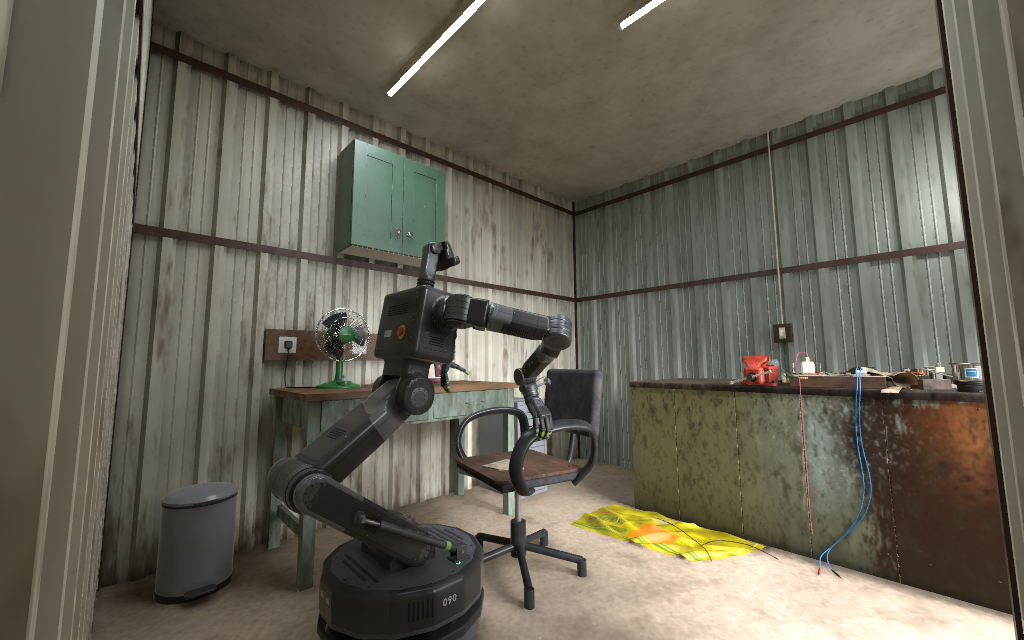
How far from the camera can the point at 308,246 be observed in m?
2.223

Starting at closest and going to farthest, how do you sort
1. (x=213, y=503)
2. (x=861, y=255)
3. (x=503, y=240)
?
(x=213, y=503)
(x=861, y=255)
(x=503, y=240)

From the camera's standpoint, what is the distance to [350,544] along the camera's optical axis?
141.8 centimetres

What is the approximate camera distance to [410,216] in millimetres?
2426

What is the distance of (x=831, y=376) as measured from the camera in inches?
71.68

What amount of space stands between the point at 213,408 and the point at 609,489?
94.25 inches

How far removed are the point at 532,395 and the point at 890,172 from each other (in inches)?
98.63

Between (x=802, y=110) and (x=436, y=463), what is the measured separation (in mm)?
3263

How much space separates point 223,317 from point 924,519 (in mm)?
3123

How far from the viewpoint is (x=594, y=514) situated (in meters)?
2.345

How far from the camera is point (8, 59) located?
18.1cm

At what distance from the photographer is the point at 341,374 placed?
2.019m

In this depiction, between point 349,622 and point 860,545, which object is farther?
point 860,545

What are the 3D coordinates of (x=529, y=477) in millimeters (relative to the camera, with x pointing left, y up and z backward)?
(-67, -606, -1551)

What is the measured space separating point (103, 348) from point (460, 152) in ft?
9.031

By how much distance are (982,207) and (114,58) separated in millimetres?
1032

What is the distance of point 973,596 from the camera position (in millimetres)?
1464

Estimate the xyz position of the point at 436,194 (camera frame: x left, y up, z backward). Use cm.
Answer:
(48.1, 80.0, -257.0)

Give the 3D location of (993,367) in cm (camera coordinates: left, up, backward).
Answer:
(-79.6, -7.9, -66.6)

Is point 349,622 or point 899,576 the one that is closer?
point 349,622

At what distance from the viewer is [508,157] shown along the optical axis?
3099 mm

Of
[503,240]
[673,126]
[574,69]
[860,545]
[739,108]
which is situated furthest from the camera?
[503,240]
